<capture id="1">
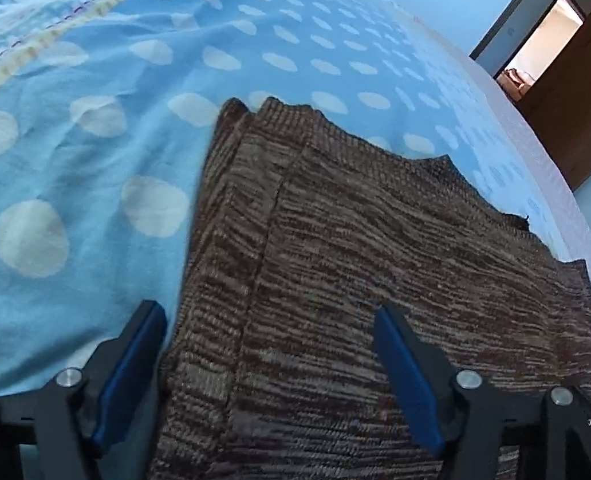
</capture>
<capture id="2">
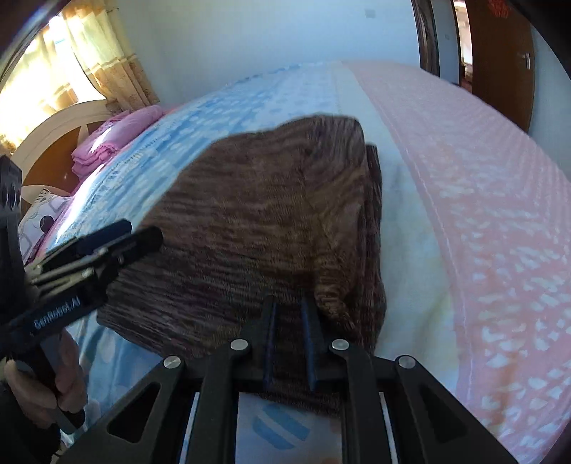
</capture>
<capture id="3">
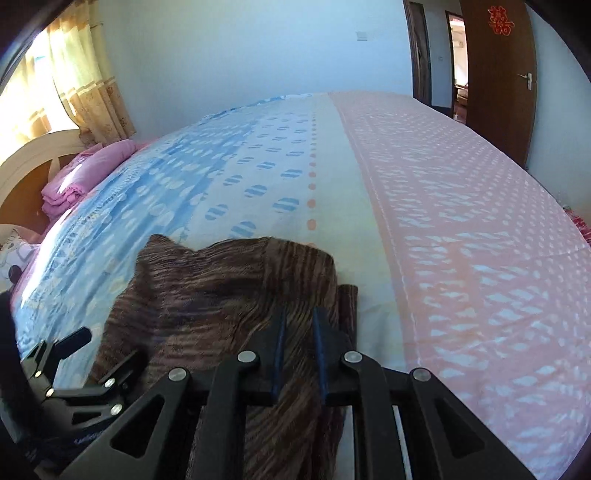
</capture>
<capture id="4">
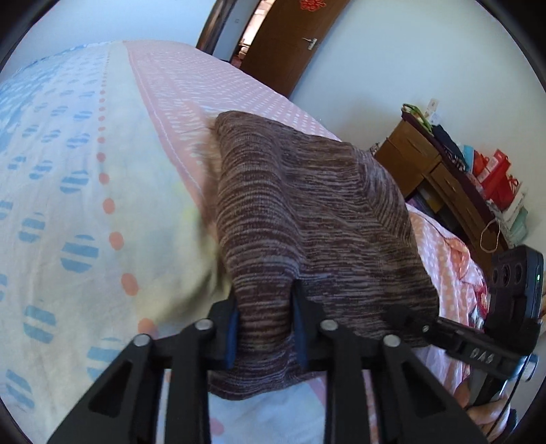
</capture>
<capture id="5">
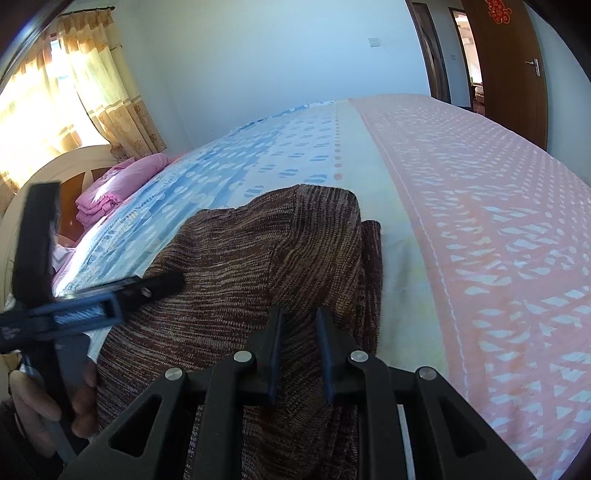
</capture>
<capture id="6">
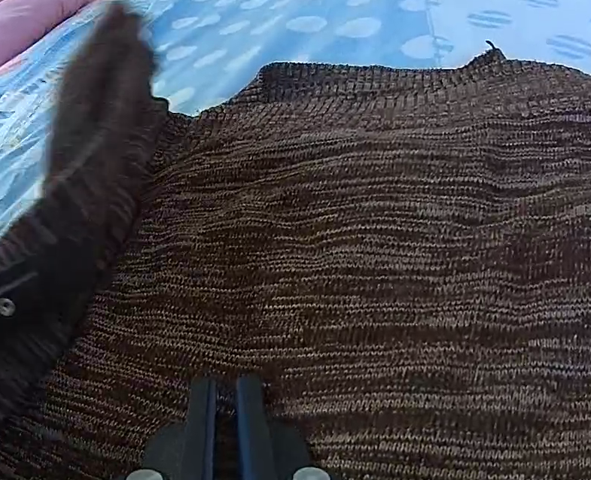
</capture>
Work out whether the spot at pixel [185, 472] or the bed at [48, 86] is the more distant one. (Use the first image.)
bed at [48, 86]
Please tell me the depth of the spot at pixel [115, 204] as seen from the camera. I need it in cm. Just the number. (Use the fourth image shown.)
12
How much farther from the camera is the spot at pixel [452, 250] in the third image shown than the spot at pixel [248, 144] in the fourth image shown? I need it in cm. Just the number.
2
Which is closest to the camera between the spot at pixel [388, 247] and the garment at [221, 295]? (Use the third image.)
garment at [221, 295]
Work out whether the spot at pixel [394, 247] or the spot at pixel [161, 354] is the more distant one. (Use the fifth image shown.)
spot at pixel [394, 247]
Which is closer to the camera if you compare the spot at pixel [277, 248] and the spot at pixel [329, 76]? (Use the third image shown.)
spot at pixel [277, 248]
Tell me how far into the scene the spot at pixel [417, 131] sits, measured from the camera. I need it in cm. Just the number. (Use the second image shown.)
23
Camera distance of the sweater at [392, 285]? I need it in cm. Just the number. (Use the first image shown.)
15
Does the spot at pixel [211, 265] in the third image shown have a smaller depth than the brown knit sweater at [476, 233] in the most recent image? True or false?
False
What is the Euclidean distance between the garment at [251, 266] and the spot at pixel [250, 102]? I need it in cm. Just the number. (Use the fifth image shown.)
219
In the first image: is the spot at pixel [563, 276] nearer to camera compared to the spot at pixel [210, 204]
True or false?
False
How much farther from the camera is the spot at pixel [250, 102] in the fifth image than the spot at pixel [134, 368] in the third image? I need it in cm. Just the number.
163
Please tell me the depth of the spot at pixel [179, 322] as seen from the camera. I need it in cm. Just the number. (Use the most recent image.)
14
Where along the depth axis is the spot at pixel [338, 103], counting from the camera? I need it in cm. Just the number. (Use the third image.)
63
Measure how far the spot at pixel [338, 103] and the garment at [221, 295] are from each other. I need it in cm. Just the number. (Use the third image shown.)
75
